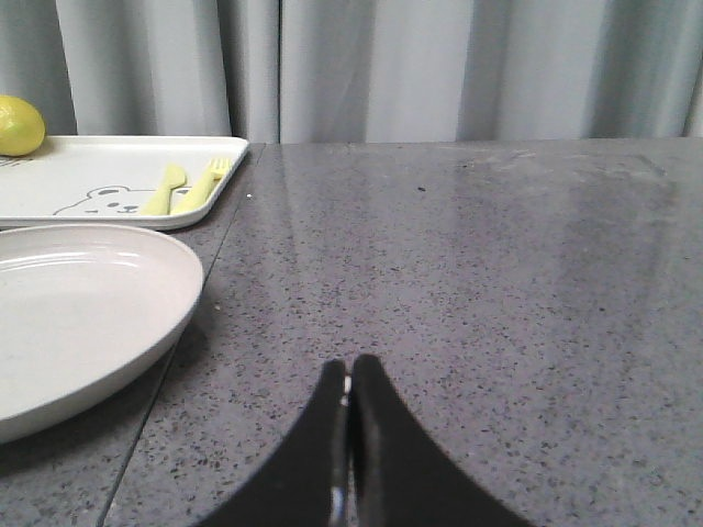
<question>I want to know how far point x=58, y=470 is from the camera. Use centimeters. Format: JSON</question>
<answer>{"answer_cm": 20.9}</answer>
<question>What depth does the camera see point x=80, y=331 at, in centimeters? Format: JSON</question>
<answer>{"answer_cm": 29.6}</answer>
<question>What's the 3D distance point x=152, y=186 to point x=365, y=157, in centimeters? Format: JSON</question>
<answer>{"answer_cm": 23.8}</answer>
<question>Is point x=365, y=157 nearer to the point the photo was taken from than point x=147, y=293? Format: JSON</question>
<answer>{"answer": false}</answer>
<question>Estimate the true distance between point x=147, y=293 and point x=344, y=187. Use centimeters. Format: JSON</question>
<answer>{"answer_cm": 24.8}</answer>
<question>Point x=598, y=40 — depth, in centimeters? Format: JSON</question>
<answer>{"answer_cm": 66.0}</answer>
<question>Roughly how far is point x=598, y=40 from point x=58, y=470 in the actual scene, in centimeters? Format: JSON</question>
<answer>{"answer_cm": 70.0}</answer>
